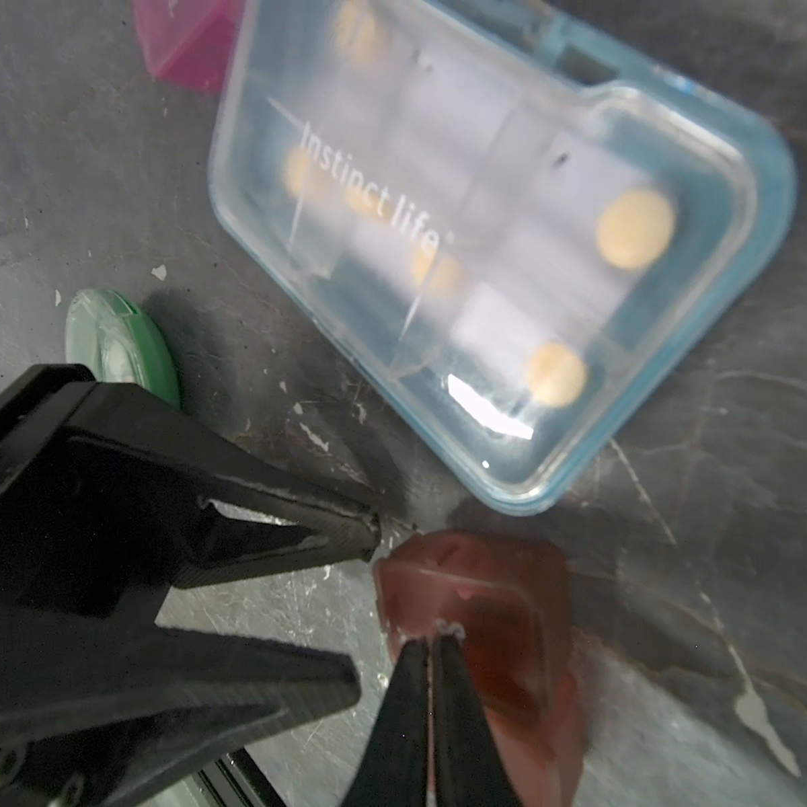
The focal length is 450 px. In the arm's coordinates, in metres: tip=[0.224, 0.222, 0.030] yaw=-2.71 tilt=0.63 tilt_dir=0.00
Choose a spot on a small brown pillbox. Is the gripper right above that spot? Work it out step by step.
Small brown pillbox: at (486, 615)
Where the gripper would land: (489, 593)
Error right in the picture: about 0.009 m
Error up in the picture: about 0.011 m, after correcting for the viewing angle (in raw pixels, the point is below the landing spot)
Picture right, in the arm's axes = (cos(yaw), sin(yaw)) = (cos(-2.71), sin(-2.71)) = (-0.908, -0.418)
Picture up, in the arm's axes = (-sin(yaw), cos(yaw)) = (0.418, -0.908)
Move = error right * picture right + error up * picture up = 0.009 * (-0.908, -0.418) + 0.011 * (0.418, -0.908) = (-0.004, -0.014) m
New position = tip + move = (0.224, 0.222) + (-0.004, -0.014) = (0.220, 0.208) m
Length of the move = sqrt((-0.004)^2 + (-0.014)^2) = 0.015 m
Lined up (within 0.02 m)? 0.015 < 0.02, so yes
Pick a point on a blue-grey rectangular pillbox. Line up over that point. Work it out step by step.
Blue-grey rectangular pillbox: at (494, 266)
Where the gripper would land: (489, 593)
Error right in the picture: about 0.004 m
Error up in the picture: about 0.075 m
Picture right, in the arm's axes = (cos(yaw), sin(yaw)) = (cos(-2.71), sin(-2.71)) = (-0.908, -0.418)
Picture up, in the arm's axes = (-sin(yaw), cos(yaw)) = (0.418, -0.908)
Move = error right * picture right + error up * picture up = 0.004 * (-0.908, -0.418) + 0.075 * (0.418, -0.908) = (0.028, -0.070) m
New position = tip + move = (0.224, 0.222) + (0.028, -0.070) = (0.252, 0.152) m
Length of the move = sqrt(0.028^2 + (-0.070)^2) = 0.075 m
Already lined up (within 0.02 m)? 0.075 >= 0.02, so no
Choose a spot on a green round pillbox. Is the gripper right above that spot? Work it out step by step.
Green round pillbox: at (124, 341)
Where the gripper would land: (489, 593)
Error right in the picture: about -0.144 m
Error up in the picture: about 0.053 m
Picture right, in the arm's axes = (cos(yaw), sin(yaw)) = (cos(-2.71), sin(-2.71)) = (-0.908, -0.418)
Picture up, in the arm's axes = (-sin(yaw), cos(yaw)) = (0.418, -0.908)
Move = error right * picture right + error up * picture up = -0.144 * (-0.908, -0.418) + 0.053 * (0.418, -0.908) = (0.153, 0.012) m
New position = tip + move = (0.224, 0.222) + (0.153, 0.012) = (0.377, 0.234) m
Length of the move = sqrt(0.153^2 + 0.012^2) = 0.153 m
Lined up (within 0.02 m)? 0.153 >= 0.02, so no
